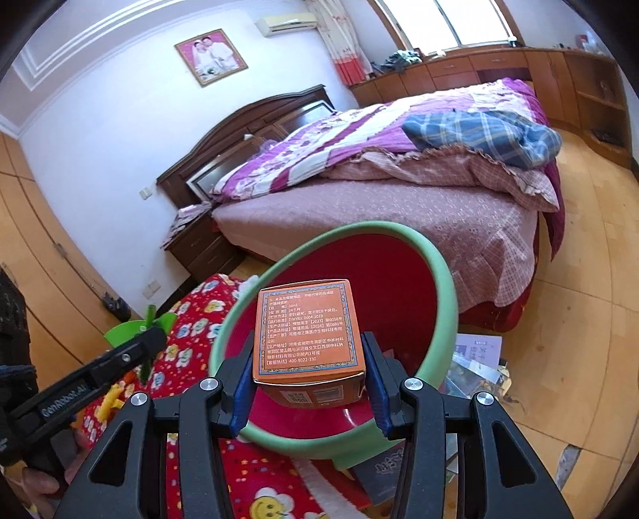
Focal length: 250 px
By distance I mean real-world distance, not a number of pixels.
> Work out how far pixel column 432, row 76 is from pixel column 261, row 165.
~6.8 ft
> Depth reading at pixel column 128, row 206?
~5.1 ft
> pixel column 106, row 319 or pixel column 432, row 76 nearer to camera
Pixel column 106, row 319
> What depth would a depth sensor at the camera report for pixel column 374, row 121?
~4.0 ft
